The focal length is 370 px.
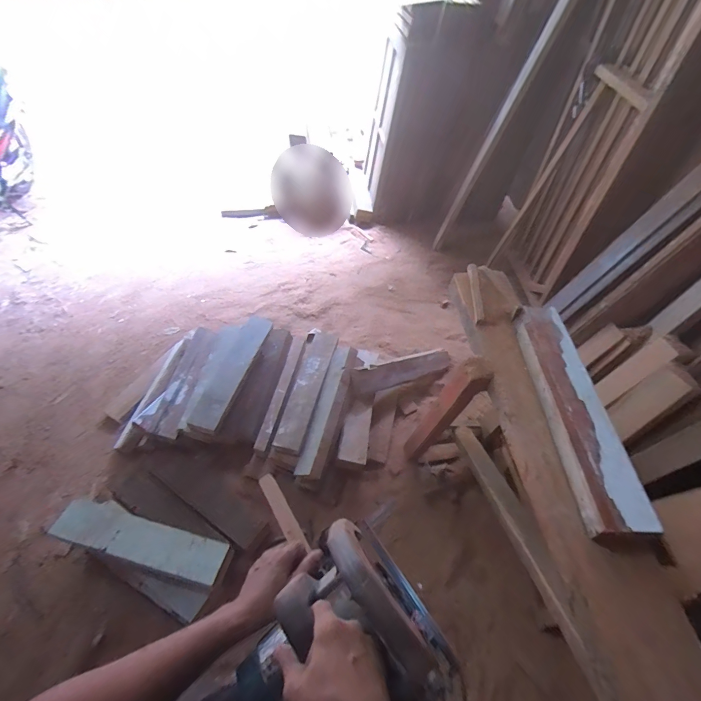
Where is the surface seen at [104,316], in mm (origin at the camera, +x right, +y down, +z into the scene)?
(-1185, -162, 1785)

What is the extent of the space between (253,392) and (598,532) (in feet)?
4.064

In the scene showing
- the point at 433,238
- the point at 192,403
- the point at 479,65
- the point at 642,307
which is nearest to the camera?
the point at 642,307

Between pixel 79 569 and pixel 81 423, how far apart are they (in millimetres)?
555

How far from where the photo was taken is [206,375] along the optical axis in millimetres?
1449

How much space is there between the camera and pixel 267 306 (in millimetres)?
1971

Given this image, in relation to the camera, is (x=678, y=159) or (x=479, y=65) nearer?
(x=678, y=159)

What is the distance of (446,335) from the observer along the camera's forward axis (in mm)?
1839

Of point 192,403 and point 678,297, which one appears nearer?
point 678,297

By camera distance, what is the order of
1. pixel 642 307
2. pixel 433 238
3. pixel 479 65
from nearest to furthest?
pixel 642 307 → pixel 479 65 → pixel 433 238

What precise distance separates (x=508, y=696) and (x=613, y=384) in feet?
3.140

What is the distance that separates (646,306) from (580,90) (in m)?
0.924

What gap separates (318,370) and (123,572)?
0.902 metres

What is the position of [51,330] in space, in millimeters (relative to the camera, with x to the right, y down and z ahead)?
(-1379, -94, 1708)

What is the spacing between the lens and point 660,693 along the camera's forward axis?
541 millimetres

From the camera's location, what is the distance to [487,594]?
117.8 centimetres

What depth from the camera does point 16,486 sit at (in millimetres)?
1348

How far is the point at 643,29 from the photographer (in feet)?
4.011

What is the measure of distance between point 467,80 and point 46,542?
2.611 m

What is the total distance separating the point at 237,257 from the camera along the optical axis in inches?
90.69

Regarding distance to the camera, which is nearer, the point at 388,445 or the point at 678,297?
the point at 678,297

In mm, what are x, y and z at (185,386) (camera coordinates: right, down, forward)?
(-650, 142, 1458)

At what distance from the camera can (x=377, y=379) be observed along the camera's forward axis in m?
1.518
